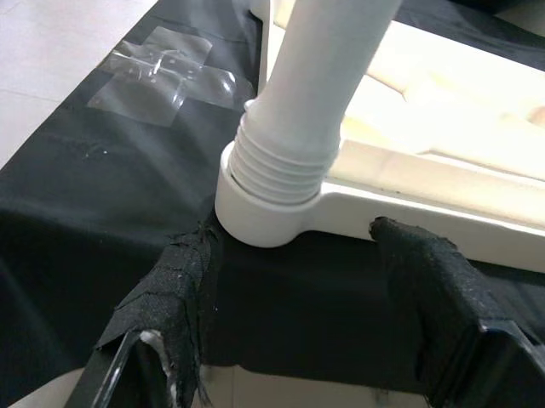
Between the surface at (x=31, y=266) and the surface at (x=488, y=361), the lens is nearest to the surface at (x=488, y=361).
Straight-line distance, the surface at (x=31, y=266) to the socket near (x=268, y=209): 113mm.
Of the two, the surface at (x=320, y=278) and the surface at (x=262, y=107), the farther is the surface at (x=320, y=278).
The camera depth at the socket near (x=268, y=209) is 157mm.
The distance from the camera to the surface at (x=155, y=132) is 200mm.
Comparing the surface at (x=290, y=69) with the surface at (x=297, y=275), the object at greater depth is the surface at (x=297, y=275).
